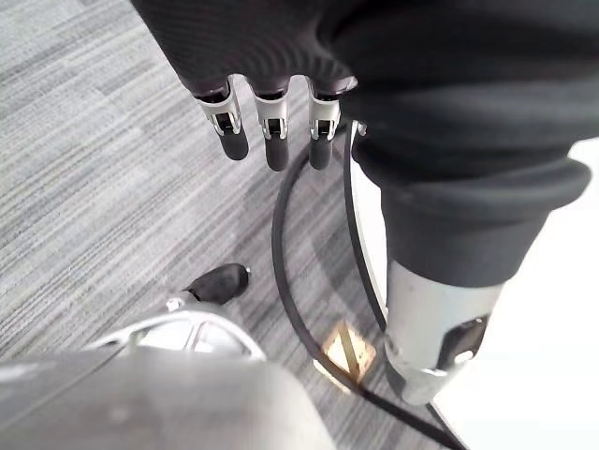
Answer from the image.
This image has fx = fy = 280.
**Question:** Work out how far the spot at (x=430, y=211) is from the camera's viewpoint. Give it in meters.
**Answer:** approximately 0.06 meters

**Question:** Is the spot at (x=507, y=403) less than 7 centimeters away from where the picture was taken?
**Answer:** nope

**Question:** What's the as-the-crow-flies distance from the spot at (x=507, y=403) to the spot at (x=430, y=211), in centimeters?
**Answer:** approximately 16 centimeters

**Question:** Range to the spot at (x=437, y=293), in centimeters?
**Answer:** approximately 8 centimeters

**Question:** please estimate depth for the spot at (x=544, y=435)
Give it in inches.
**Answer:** approximately 6 inches

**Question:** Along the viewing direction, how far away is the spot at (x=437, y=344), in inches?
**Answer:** approximately 3 inches

